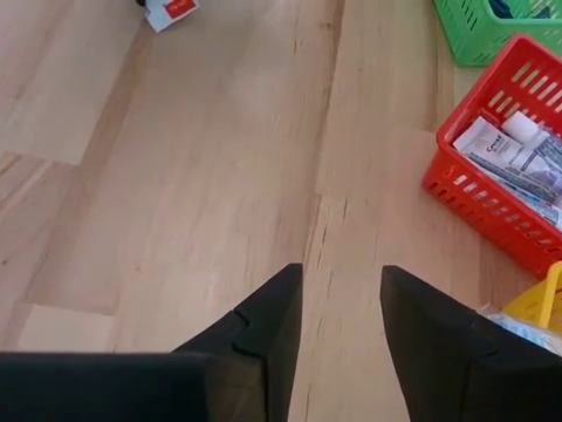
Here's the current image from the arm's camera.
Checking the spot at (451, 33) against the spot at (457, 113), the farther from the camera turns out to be the spot at (451, 33).
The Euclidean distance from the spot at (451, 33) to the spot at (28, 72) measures 29.5 cm.
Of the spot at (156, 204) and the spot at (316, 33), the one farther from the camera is the spot at (316, 33).
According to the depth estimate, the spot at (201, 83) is 25.8 cm from the camera.
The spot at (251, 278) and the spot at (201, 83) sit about 13.4 cm from each other.
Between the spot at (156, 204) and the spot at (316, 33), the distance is 17.2 cm.
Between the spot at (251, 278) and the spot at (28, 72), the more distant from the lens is the spot at (28, 72).
